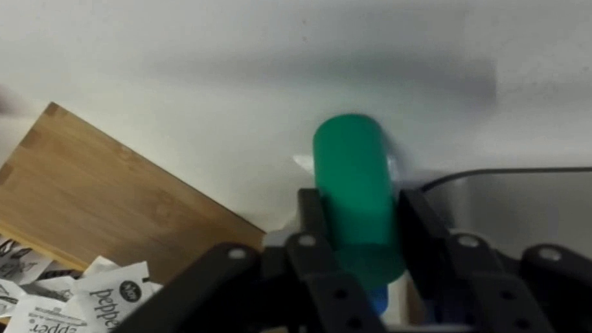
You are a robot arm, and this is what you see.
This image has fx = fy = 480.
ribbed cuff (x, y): Not visible.
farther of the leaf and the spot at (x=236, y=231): Not in frame.
